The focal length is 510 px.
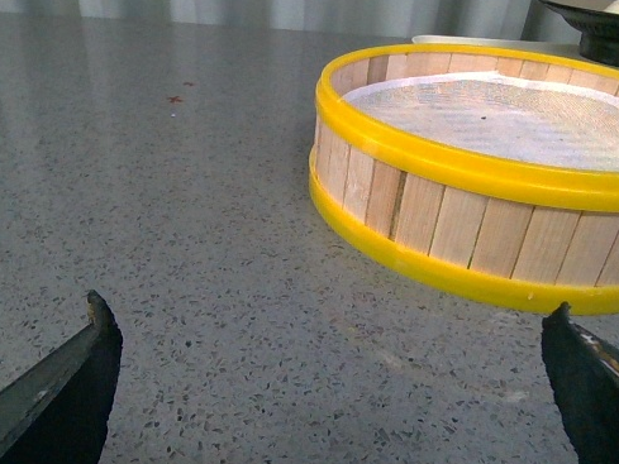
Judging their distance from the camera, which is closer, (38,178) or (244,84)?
(38,178)

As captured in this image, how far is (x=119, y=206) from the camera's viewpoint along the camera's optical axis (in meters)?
0.278

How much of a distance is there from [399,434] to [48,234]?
193mm

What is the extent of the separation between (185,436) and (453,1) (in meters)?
0.742

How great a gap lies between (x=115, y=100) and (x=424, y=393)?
0.363 meters

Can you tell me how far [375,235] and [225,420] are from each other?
0.376 feet

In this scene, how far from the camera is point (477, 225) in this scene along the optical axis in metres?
0.214

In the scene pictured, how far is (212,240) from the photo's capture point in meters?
0.257

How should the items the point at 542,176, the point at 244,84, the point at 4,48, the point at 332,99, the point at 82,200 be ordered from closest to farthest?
the point at 542,176 < the point at 332,99 < the point at 82,200 < the point at 244,84 < the point at 4,48

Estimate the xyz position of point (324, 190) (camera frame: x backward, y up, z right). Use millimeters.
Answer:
(-274, 23, 8)

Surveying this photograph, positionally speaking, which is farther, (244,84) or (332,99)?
(244,84)

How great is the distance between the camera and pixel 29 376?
0.076m

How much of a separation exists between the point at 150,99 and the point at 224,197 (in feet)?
0.634

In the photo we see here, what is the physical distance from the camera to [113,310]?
20.7cm

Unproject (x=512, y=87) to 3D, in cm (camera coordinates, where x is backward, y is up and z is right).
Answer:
(-38.3, 10.8, 15.1)

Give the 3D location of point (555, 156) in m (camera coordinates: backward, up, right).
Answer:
(-0.312, 0.046, 0.148)

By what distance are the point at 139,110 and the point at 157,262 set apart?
21.8cm

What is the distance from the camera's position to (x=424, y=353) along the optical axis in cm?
20.3

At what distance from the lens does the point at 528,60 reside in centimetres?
37.3

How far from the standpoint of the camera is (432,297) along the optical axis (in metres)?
0.232

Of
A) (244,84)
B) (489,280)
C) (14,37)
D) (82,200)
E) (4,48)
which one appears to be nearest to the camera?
(489,280)

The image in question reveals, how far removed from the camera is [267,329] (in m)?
0.206

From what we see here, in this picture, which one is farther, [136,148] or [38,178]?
[136,148]
